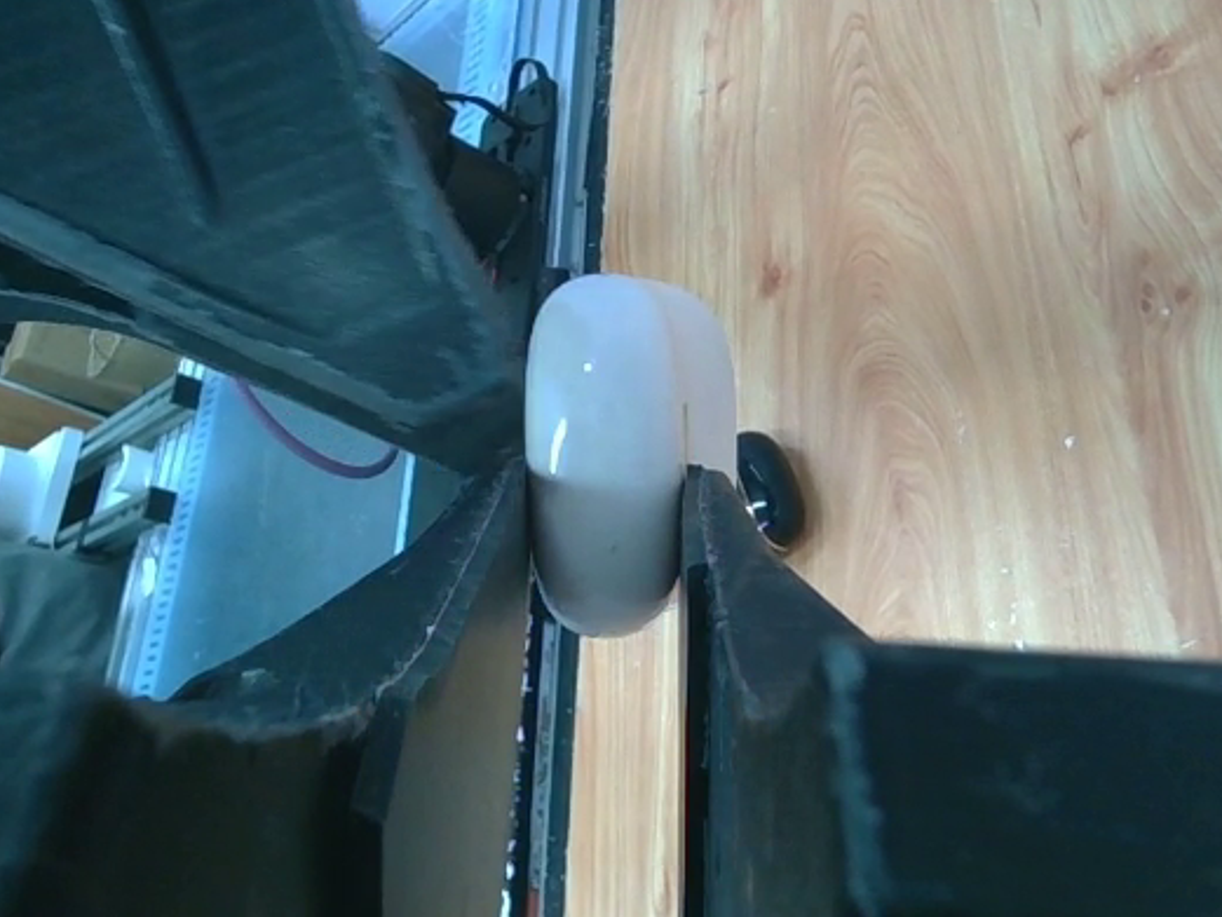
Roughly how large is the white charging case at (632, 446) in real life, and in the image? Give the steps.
Physical span ≈ 4.9 cm
Opposite edges: (632, 277), (632, 632)
Span in the image = 632 - 277 = 355 px
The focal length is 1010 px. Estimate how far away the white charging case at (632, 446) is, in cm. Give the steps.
Distance = focal length * physical span / span in the image = 1010 * 4.9 / 355 = 13.9 cm
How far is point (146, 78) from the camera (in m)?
0.112
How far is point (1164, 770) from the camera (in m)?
0.031
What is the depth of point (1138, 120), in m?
0.352
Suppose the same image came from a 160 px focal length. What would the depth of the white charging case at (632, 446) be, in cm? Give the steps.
Distance = focal length * physical span / span in the image = 160 * 4.9 / 355 = 2.2 cm
